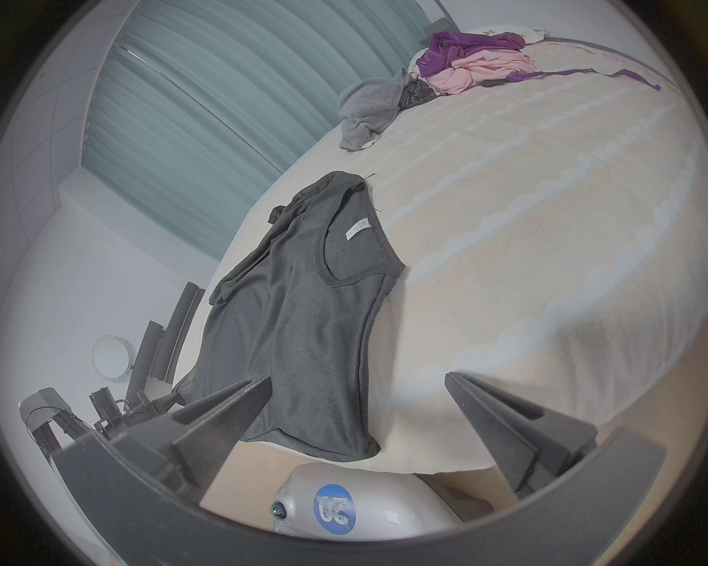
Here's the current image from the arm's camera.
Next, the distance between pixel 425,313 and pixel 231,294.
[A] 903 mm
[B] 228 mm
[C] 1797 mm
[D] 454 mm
D

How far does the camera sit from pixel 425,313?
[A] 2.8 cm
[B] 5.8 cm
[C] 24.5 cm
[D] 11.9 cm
D

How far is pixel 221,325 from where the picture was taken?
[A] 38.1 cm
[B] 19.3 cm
A

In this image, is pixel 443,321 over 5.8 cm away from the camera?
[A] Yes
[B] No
A

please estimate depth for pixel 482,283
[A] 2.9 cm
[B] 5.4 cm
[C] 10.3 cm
C

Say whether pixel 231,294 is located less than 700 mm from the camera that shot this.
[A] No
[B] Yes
B

